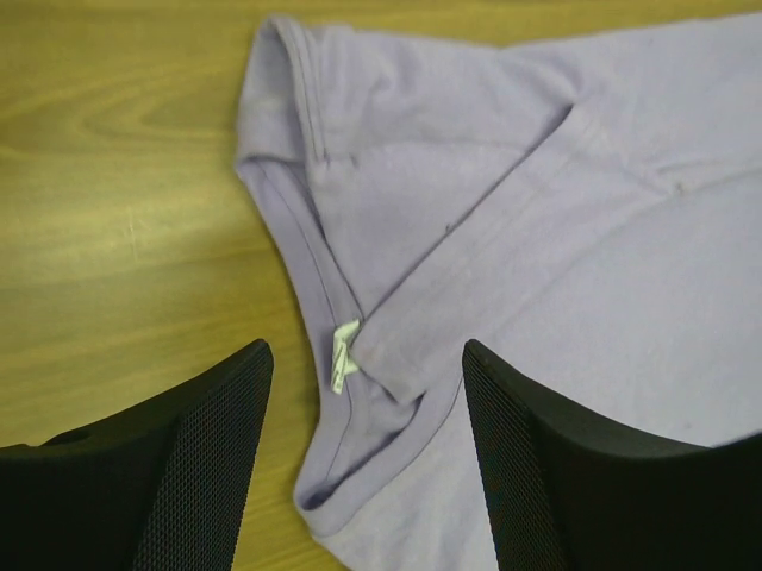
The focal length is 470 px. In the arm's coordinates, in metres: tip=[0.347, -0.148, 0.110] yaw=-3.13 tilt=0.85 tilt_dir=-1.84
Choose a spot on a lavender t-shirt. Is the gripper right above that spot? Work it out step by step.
Lavender t-shirt: pixel (549, 201)
Going straight down, the gripper lands at: (317, 317)
Gap right in the image: about 0.136 m
Gap up in the image: about 0.062 m
Image right, in the arm's axes = (cos(yaw), sin(yaw)) = (cos(-3.13), sin(-3.13)) = (-1.000, -0.012)
Image up, in the arm's axes = (-sin(yaw), cos(yaw)) = (0.012, -1.000)
Move = gap right * image right + gap up * image up = 0.136 * (-1.000, -0.012) + 0.062 * (0.012, -1.000) = (-0.135, -0.064) m
New position = tip + move = (0.347, -0.148) + (-0.135, -0.064) = (0.212, -0.212) m
Distance to move = sqrt((-0.135)^2 + (-0.064)^2) = 0.149 m
Lined up (within 0.02 m)? 0.149 >= 0.02, so no
